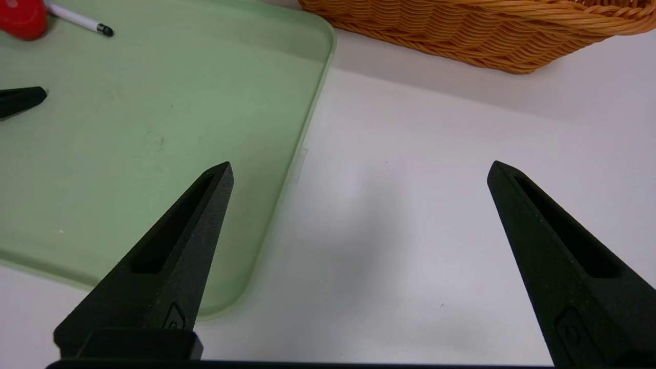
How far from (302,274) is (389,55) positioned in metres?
0.209

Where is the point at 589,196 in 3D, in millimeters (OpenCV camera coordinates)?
(201, 7, 256)

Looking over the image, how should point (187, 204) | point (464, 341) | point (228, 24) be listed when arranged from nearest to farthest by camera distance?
point (187, 204) < point (464, 341) < point (228, 24)

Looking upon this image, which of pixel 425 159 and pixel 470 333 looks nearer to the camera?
pixel 470 333

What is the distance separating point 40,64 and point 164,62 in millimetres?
105

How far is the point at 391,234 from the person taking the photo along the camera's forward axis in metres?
0.240

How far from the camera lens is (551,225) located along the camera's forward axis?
0.295ft

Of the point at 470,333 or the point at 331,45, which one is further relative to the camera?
the point at 331,45

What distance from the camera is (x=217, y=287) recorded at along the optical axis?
22.1 cm

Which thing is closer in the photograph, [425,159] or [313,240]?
[313,240]

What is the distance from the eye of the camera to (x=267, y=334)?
21.2cm

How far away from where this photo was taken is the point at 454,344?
0.213m

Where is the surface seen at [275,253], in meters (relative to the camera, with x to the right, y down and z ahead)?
(-0.038, 0.046, 0.232)

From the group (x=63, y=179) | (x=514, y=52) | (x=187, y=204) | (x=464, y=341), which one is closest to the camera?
(x=187, y=204)

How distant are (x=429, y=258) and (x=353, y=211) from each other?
0.063 m

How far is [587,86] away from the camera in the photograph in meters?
0.297

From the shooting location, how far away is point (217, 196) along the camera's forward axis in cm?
10.4

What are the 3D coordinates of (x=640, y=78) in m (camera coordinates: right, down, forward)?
(0.284, -0.100, 0.302)

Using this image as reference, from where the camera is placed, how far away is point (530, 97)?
0.950 ft

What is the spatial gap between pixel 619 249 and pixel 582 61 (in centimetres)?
17.8

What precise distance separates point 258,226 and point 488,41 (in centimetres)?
23.2

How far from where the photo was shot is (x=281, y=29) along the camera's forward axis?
0.306 metres

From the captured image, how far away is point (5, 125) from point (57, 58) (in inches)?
2.82
